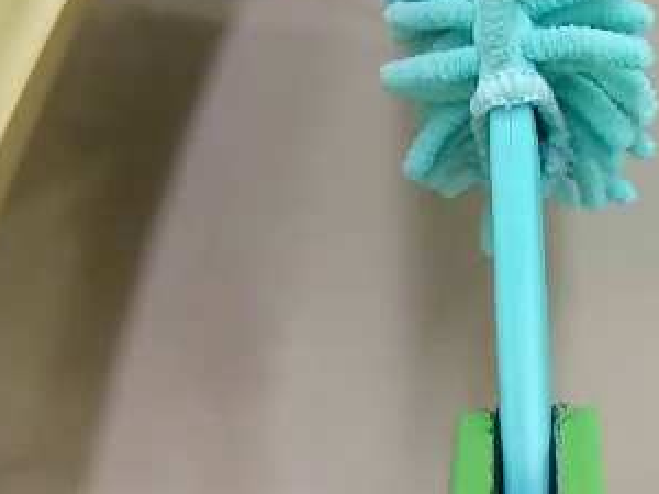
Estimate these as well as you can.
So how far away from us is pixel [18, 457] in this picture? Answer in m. Looking through the camera, pixel [18, 457] is about 0.371 metres away.
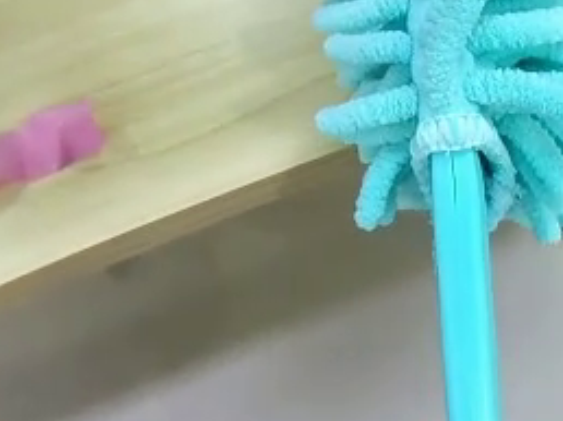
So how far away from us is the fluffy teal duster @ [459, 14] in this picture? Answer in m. Looking through the camera, the fluffy teal duster @ [459, 14] is about 0.139 metres away.
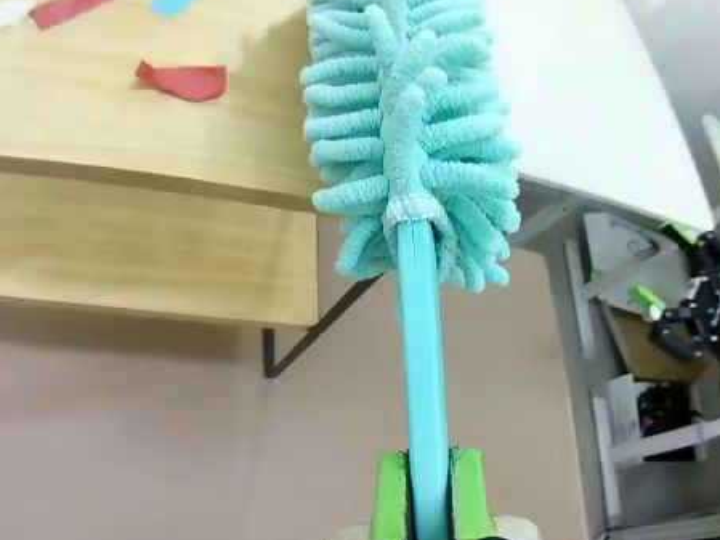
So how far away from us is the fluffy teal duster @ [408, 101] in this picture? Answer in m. Looking through the camera, the fluffy teal duster @ [408, 101] is about 0.142 metres away.
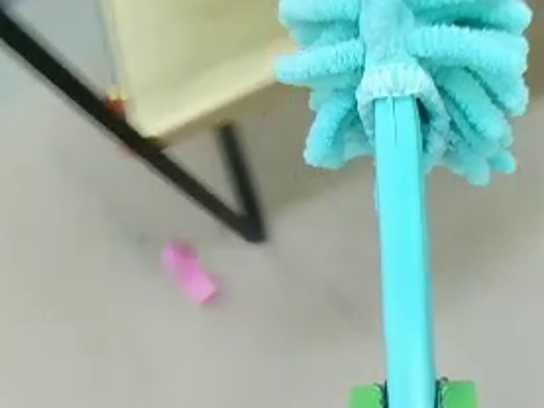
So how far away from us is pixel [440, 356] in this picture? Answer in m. Looking through the camera, pixel [440, 356] is about 0.394 metres away.
